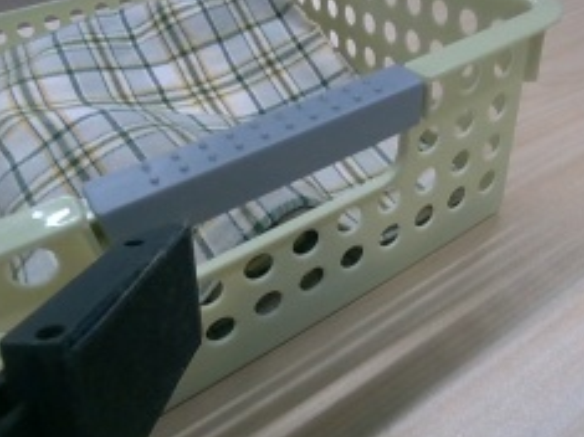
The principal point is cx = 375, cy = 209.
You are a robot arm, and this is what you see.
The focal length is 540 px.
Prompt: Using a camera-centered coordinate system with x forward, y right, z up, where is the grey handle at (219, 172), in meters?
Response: [0.107, -0.031, 0.007]

